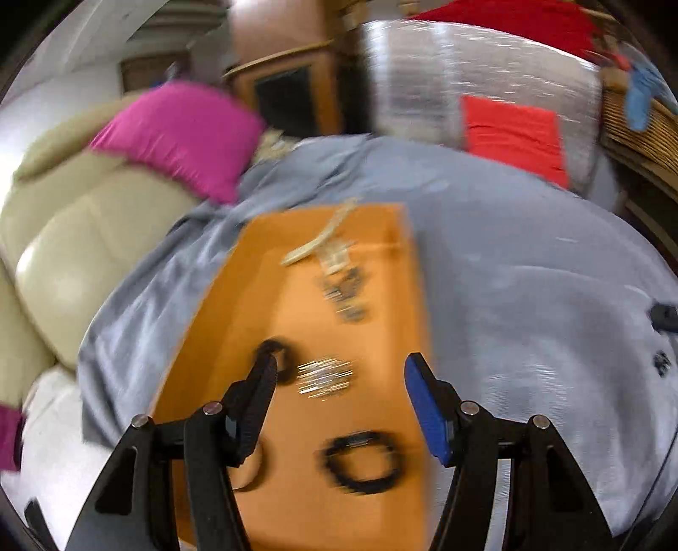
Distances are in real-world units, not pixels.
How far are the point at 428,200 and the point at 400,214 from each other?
0.24 meters

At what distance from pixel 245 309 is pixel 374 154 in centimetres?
51.5

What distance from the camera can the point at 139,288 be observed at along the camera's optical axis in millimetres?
365

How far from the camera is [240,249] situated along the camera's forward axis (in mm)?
309

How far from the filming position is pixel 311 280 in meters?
0.32

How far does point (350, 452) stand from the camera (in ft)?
0.56

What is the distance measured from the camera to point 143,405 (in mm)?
222

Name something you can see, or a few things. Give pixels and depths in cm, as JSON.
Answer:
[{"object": "orange tray", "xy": [237, 305], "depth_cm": 30.2}, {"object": "black scrunchie", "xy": [360, 462], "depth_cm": 16.4}]

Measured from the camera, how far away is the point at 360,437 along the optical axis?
0.569 feet

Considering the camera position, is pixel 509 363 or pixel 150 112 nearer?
pixel 509 363

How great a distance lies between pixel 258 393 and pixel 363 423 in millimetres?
128

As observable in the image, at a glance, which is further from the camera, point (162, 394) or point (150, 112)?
point (150, 112)

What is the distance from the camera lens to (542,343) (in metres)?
0.21

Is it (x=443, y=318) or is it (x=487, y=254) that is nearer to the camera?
(x=443, y=318)

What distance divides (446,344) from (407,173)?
0.47 metres

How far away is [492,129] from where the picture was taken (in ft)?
2.19

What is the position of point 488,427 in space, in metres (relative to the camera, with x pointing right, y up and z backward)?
(0.047, -0.042, -0.063)

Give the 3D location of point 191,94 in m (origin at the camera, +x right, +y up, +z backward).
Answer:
(-0.364, 0.488, -0.428)
